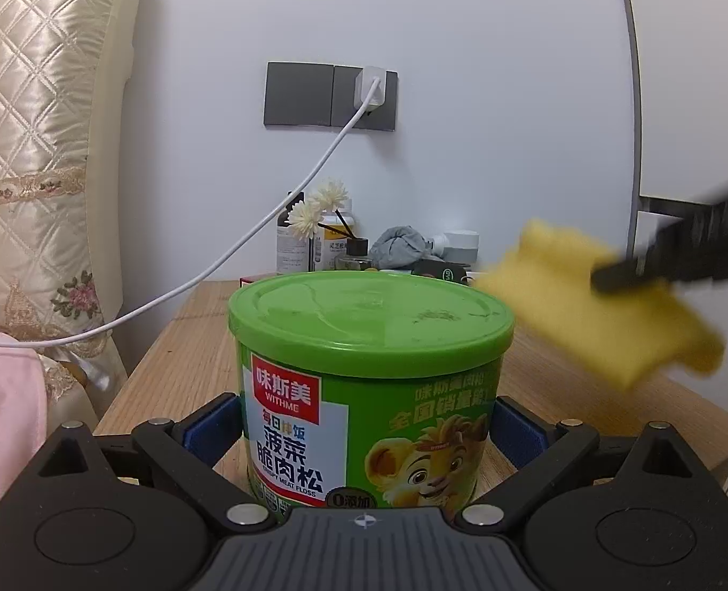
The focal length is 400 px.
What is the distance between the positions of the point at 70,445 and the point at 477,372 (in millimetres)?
105

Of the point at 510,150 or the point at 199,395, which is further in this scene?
the point at 510,150

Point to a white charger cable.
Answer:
[232,249]

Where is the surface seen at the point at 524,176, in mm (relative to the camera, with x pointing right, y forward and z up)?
(223, 511, 167)

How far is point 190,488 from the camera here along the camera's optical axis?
6.4 cm

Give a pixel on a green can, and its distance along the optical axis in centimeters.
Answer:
(369, 415), 9.1 centimeters

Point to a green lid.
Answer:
(369, 314)

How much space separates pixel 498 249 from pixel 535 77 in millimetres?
264

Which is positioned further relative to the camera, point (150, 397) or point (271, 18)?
point (271, 18)

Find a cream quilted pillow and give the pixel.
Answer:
(22, 159)

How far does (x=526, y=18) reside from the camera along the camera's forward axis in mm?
449

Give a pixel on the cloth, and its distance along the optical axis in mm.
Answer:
(599,309), 189 mm

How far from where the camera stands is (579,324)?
0.20m

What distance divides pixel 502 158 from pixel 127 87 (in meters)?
0.50

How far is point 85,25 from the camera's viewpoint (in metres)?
0.26

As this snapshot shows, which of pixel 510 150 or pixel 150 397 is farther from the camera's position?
pixel 510 150

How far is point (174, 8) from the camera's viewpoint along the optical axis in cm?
36.2

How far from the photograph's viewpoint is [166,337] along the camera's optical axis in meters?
0.28

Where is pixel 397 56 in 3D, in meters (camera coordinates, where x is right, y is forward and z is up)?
(0.041, 0.438, 0.301)

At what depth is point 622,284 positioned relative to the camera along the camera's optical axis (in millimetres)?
170

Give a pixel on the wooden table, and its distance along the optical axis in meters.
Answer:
(193, 357), 0.250 meters

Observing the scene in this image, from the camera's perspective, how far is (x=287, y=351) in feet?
0.30

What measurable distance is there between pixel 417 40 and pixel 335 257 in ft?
1.00
